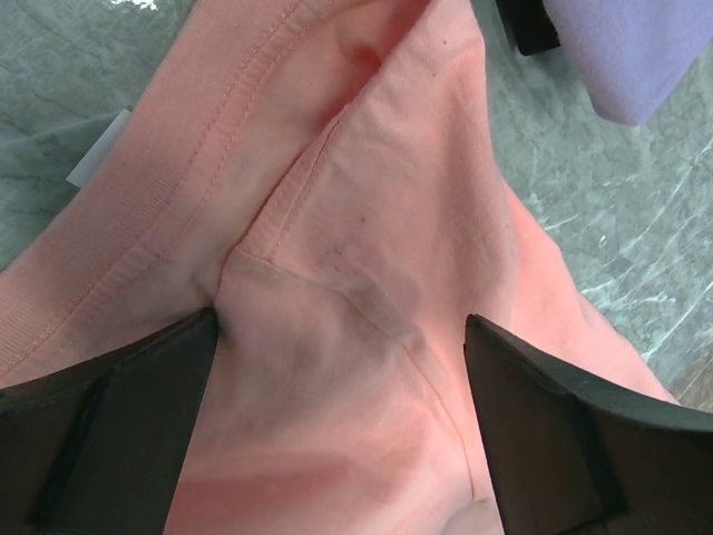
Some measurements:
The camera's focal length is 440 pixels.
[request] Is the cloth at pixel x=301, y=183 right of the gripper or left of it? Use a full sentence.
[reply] With the gripper as reference, the cloth at pixel x=301, y=183 sits to the left.
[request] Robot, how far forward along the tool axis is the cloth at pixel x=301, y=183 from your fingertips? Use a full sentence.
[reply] Measured along the approach axis, the fingertips are short of the cloth at pixel x=301, y=183 by 1.2 inches.
